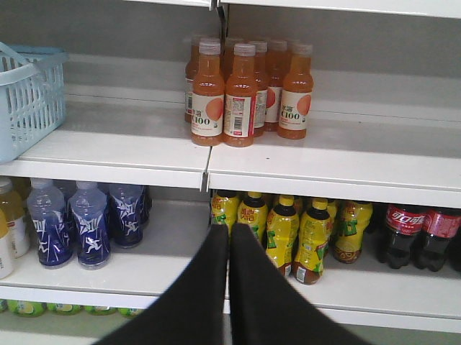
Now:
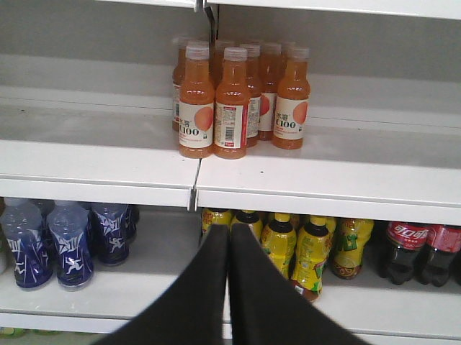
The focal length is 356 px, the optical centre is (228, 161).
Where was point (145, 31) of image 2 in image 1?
[159, 29]
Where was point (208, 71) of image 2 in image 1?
[219, 65]
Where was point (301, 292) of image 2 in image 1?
[304, 274]
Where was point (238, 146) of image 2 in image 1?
[246, 135]
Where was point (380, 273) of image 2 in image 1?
[379, 258]
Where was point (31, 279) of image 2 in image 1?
[53, 257]
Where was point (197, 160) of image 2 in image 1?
[207, 148]
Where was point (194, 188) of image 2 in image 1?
[205, 172]
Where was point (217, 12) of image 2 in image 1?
[227, 12]
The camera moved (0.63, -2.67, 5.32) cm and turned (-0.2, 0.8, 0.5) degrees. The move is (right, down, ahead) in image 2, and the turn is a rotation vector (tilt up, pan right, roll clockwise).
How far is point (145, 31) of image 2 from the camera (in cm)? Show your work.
Same point in image 1: (159, 29)
Lens distortion: small
With the camera's turn undone = (159, 29) rotated by (0.2, -0.8, -0.5) degrees = (153, 28)
Disparity in x = 153 − 145 = 8 px, too small to triangulate
Depth ≈ 78.5 cm
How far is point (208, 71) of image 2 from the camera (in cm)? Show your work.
Same point in image 1: (219, 65)
Lens distortion: small
With the camera's turn undone = (219, 65) rotated by (0.2, -0.8, -0.5) degrees = (213, 64)
Disparity in y = 64 − 71 = -7 px, too small to triangulate
Depth ≈ 61.8 cm
